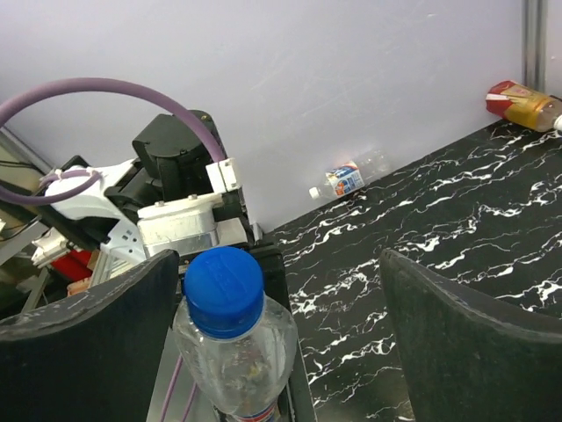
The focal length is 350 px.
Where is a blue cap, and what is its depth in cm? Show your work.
Pixel: (223, 281)
Edges: (223, 247), (223, 338)
Size in the image = 338 - 247 = 91 px
True size ≈ 3.4 cm
Distance = focal length · true size / size in the image = 350 · 3.4 / 91 = 13.1 cm
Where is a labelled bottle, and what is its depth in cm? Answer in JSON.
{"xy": [531, 109], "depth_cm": 67.7}
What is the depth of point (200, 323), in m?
0.129
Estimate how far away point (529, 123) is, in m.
0.694
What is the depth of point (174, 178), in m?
0.261
